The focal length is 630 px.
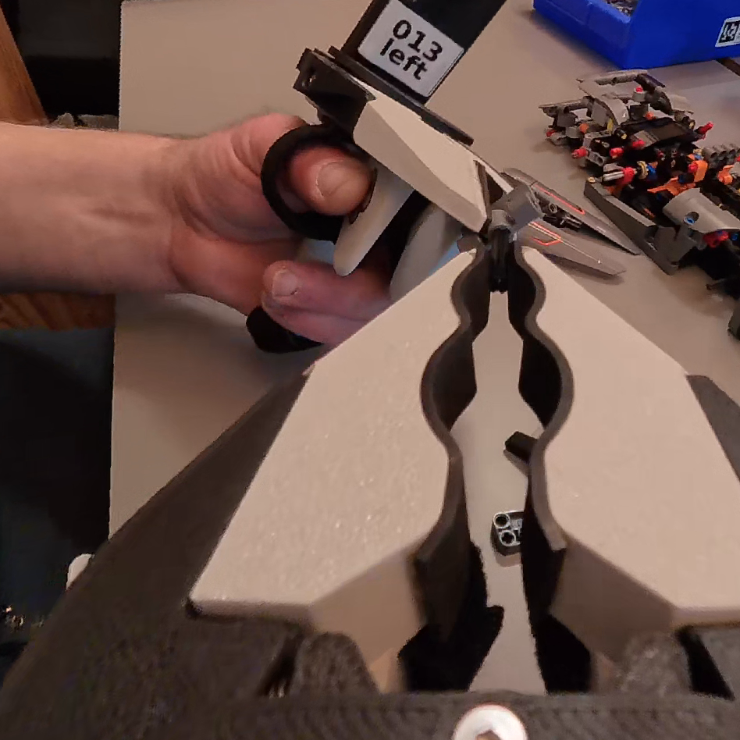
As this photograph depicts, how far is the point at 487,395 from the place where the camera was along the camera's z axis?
0.31 m

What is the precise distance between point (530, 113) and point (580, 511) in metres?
0.52

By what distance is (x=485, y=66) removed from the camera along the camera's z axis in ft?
1.90

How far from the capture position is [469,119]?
50.6cm

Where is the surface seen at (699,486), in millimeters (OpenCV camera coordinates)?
(41, 14, 71)

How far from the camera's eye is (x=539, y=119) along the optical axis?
0.51 meters

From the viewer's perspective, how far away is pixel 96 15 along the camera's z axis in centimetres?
111.3

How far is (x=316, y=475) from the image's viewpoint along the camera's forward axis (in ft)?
0.27

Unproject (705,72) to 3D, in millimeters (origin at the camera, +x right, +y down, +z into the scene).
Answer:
(351, -309, 568)

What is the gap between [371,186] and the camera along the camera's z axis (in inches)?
8.51

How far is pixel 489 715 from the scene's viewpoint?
0.176ft

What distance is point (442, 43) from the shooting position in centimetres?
27.3

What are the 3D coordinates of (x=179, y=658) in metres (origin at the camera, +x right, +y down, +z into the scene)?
(-0.016, 0.026, 0.066)
